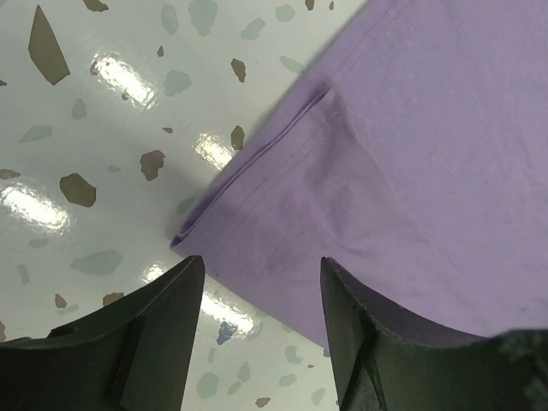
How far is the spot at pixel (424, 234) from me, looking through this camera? 0.267 m.
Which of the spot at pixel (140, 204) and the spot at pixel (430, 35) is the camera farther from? The spot at pixel (430, 35).
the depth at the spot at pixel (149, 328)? 0.084 m.
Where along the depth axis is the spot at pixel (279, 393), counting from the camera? 0.247 m.
